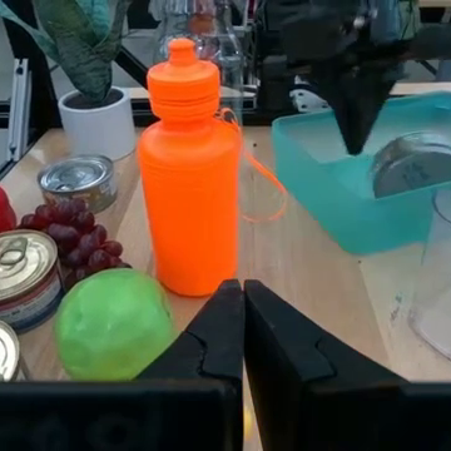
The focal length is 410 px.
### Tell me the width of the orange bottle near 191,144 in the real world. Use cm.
6.8 centimeters wide.

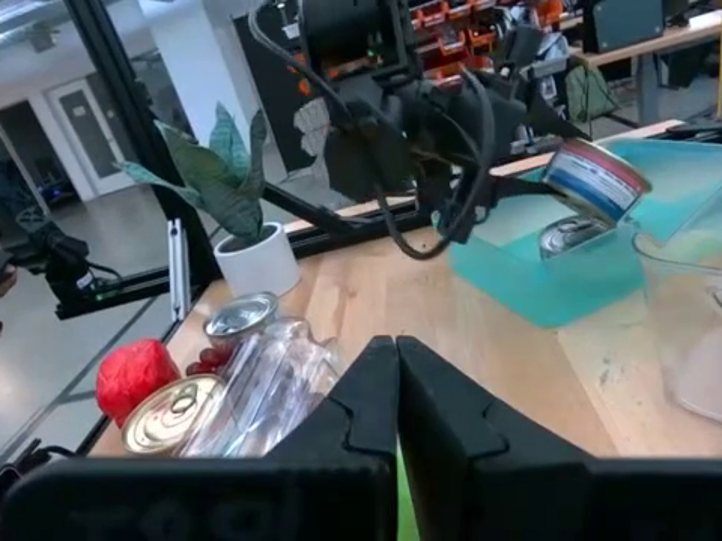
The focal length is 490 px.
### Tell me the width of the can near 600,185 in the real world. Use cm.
5.2 centimeters wide.

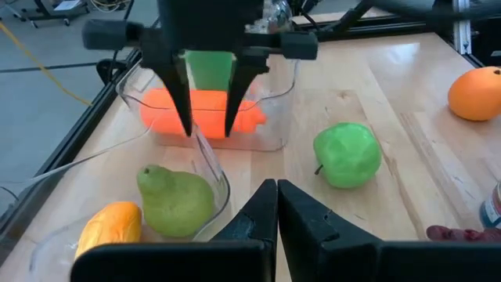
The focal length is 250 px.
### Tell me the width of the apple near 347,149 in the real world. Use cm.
7.1 centimeters wide.

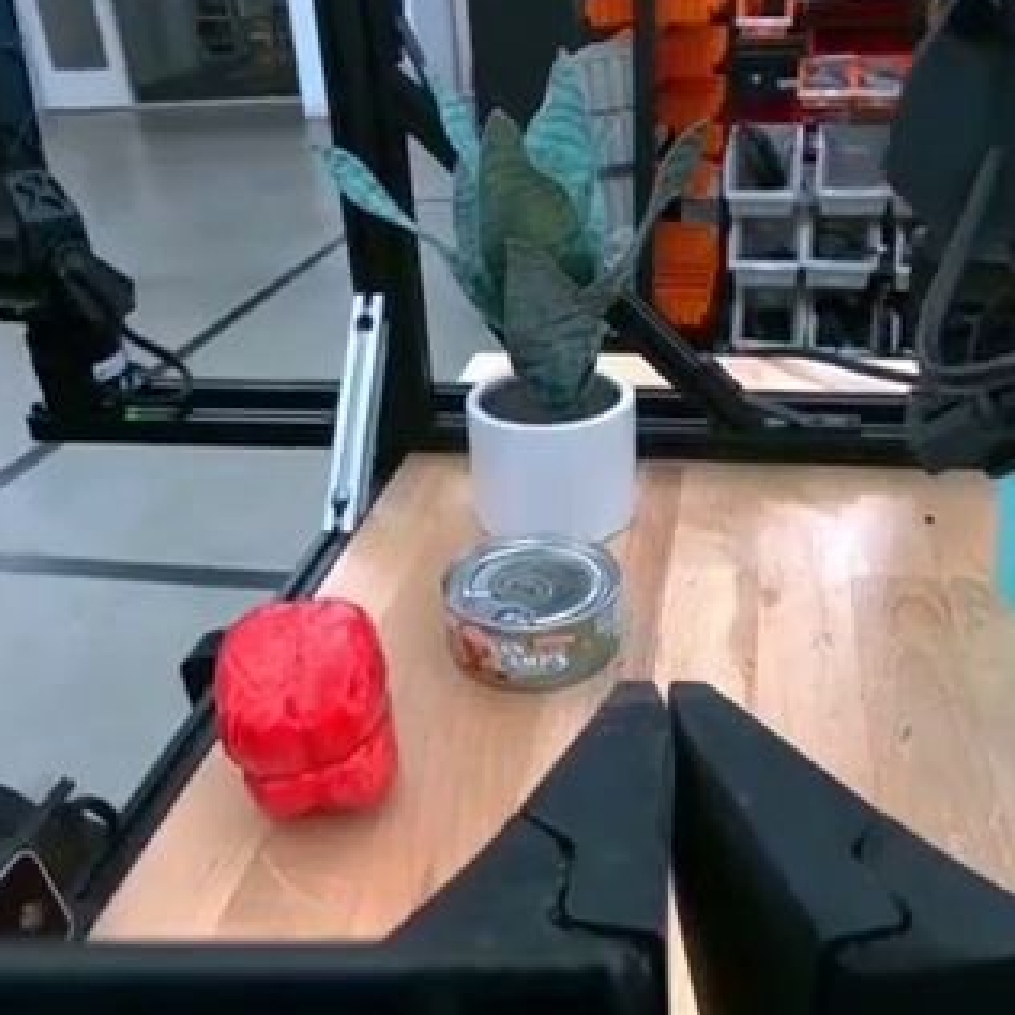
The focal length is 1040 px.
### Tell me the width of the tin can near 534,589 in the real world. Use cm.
7.7 centimeters wide.

